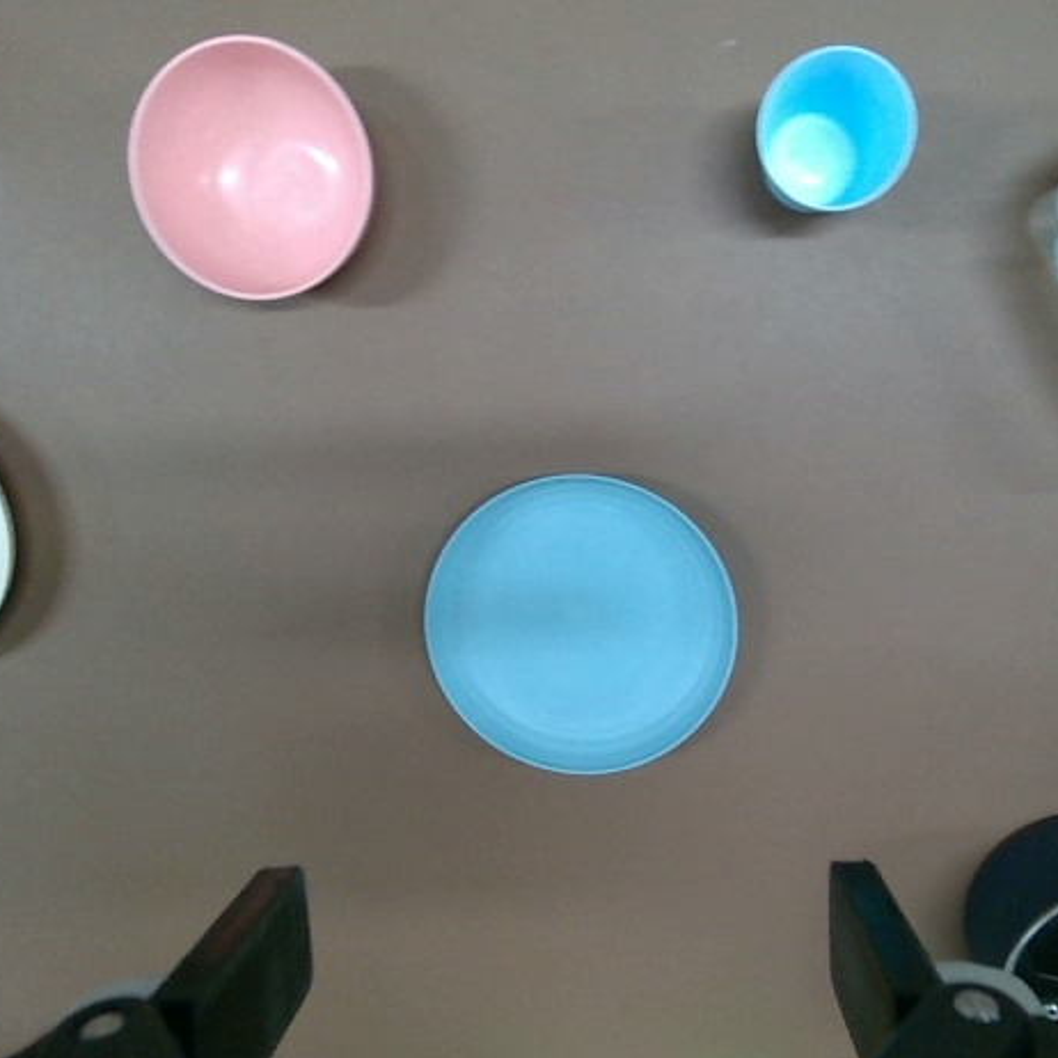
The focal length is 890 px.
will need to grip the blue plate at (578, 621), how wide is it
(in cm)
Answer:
20.5
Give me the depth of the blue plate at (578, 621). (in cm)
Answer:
58.5
